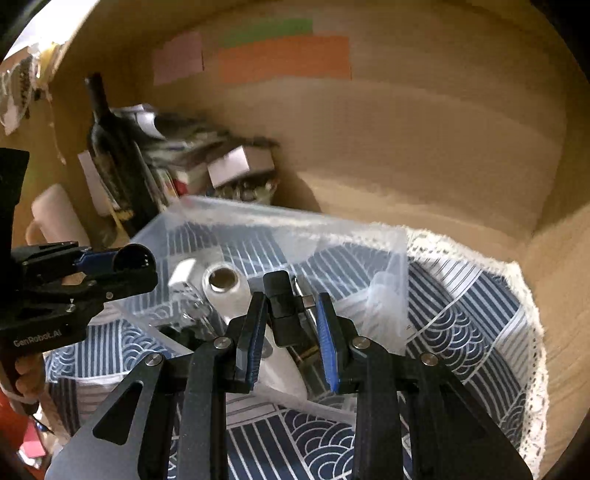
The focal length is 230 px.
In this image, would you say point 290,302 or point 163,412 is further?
point 290,302

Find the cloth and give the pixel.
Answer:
(479, 332)

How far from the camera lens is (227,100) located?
0.30 meters

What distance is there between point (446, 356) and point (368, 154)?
0.26 metres

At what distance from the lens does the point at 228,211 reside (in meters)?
0.27

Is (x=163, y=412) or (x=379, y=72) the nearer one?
(x=163, y=412)

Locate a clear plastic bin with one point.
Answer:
(400, 259)

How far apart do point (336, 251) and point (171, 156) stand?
25.5cm

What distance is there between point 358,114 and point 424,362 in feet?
0.90

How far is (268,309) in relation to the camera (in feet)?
0.38

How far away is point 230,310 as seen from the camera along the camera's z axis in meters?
0.19

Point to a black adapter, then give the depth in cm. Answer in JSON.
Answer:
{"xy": [282, 308], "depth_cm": 11.4}

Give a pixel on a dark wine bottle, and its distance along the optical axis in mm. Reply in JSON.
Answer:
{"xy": [114, 163], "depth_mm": 237}

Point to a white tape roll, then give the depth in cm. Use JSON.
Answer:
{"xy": [223, 283], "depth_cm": 20.0}

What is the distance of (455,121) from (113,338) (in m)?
0.47

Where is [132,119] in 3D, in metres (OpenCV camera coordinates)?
(-0.230, -0.183, 0.237)

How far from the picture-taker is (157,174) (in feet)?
0.97

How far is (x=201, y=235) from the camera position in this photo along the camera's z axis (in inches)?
11.99

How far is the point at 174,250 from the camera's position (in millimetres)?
275

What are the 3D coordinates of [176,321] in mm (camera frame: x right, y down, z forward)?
(-118, 80, 208)

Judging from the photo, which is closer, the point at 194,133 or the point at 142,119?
the point at 142,119

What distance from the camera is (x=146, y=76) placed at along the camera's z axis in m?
0.31
